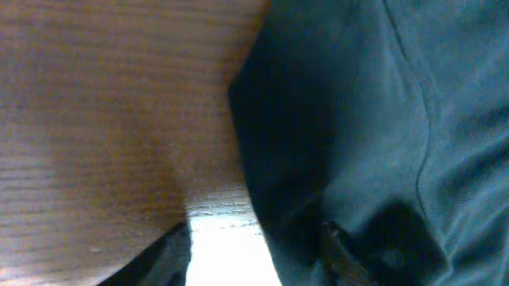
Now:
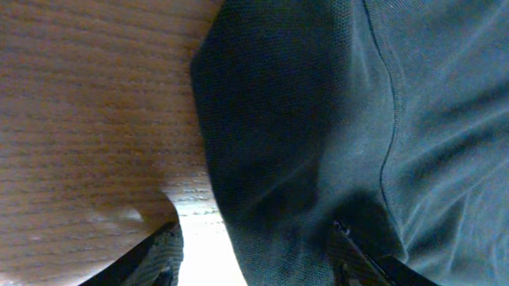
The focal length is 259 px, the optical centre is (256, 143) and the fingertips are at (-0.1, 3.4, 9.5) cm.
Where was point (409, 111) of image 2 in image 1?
[445, 118]
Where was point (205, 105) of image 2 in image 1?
[241, 124]
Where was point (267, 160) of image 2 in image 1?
[303, 174]
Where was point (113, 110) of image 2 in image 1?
[158, 133]
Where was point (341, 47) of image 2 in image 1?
[372, 62]
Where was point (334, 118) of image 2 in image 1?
[369, 132]
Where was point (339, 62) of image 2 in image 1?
[371, 77]
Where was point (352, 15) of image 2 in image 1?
[379, 30]
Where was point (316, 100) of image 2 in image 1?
[349, 116]
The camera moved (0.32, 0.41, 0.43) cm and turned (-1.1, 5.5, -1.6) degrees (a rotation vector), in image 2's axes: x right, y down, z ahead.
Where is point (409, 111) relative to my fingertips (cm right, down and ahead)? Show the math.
In image 1: (445, 118)
Lens distortion: small
With the camera's turn undone = (445, 118) rotated by (1.1, -5.5, 1.6) degrees = (410, 119)
Disparity in y = 119 - 111 = 8 px, too small to triangulate
Estimated depth ≈ 13.0 cm
Right of the camera = (x - centre x) · depth / focal length = (409 - 256) · 13.0 / 259 = 7.7 cm
Down from the camera = (y - centre y) · depth / focal length = (111 - 143) · 13.0 / 259 = -1.6 cm
From the fingertips = (right, down, depth) - fingertips = (7.7, -1.6, 13.0) - (-0.1, 3.4, 9.5) = (7.8, -5.0, 3.5) cm
Would the fingertips close on that exact spot? no
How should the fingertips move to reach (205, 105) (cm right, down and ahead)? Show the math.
In image 1: (241, 124)
Lens distortion: small
With the camera's turn undone = (241, 124) rotated by (1.1, -5.5, 1.6) degrees = (216, 118)
Disparity in y = 118 - 105 = 13 px
Pixels from centre = 118 - 143 = -25 px
Depth = (focal length · move down - pixels from centre · move ahead) / disparity = (259 · 0.41 - (-25) · 0.43) / 13 = (106.19 - (-10.75)) / 13 = 116.94 / 13 = 9.0 cm
Right of the camera = (x - centre x) · depth / focal length = (205 - 256) · 9.0 / 259 = -1.8 cm
Down from the camera = (y - centre y) · depth / focal length = (105 - 143) · 9.0 / 259 = -1.3 cm
From the fingertips = (right, down, depth) - fingertips = (-1.8, -1.3, 9.0) - (-0.1, 3.4, 9.5) = (-1.7, -4.7, -0.5) cm
Would the fingertips close on that exact spot? no
